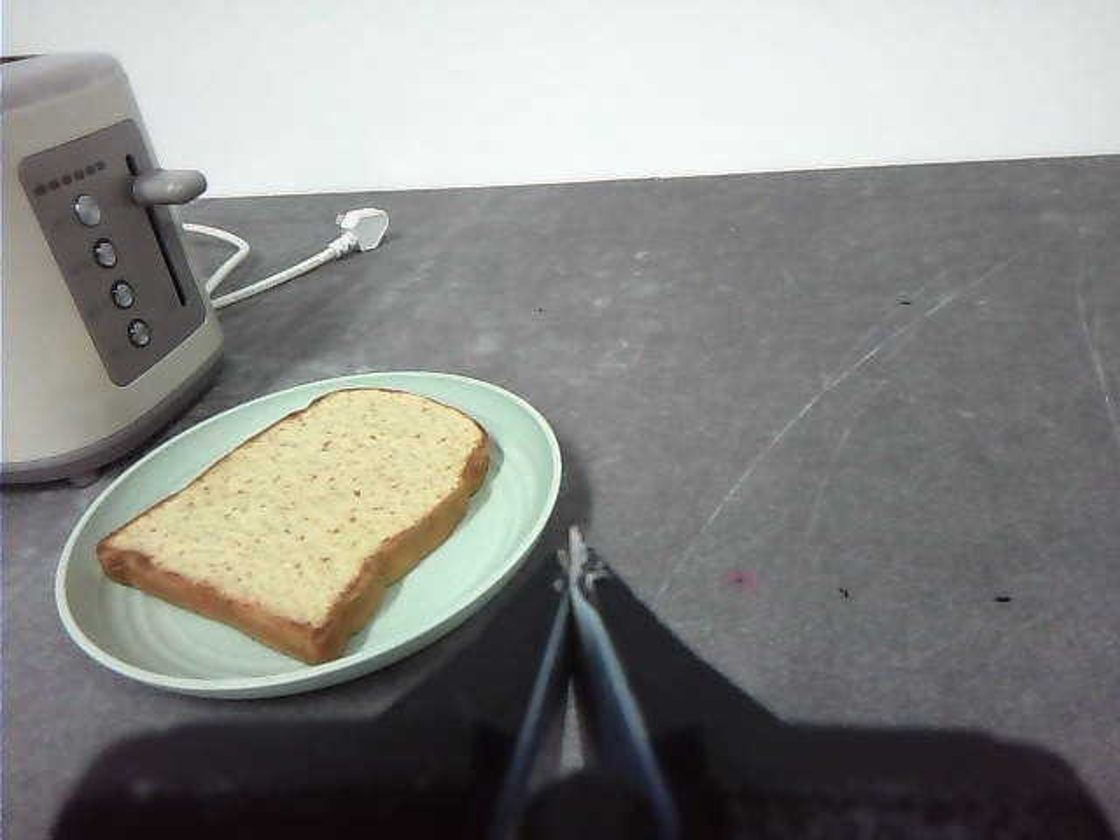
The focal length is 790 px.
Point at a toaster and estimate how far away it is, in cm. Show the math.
Pixel: (111, 336)
Edge pixels: (111, 58), (111, 459)
Span in the image = 459 − 58 = 401 px
Physical span ≈ 19.1 cm
Depth = focal length × physical span ÷ span in the image = 790 × 19.1 ÷ 401 = 37.6 cm
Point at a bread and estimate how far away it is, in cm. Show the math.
Pixel: (286, 541)
Edge pixels: (200, 611), (476, 423)
Span in the image = √((476 − 200)² + (611 − 423)²) = 334 px
Physical span ≈ 13.7 cm
Depth = focal length × physical span ÷ span in the image = 790 × 13.7 ÷ 334 = 32.4 cm
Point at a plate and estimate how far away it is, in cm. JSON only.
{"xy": [142, 637], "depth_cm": 29.4}
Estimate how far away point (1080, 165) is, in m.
0.64
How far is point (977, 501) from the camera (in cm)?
31.7
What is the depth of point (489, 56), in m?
0.70
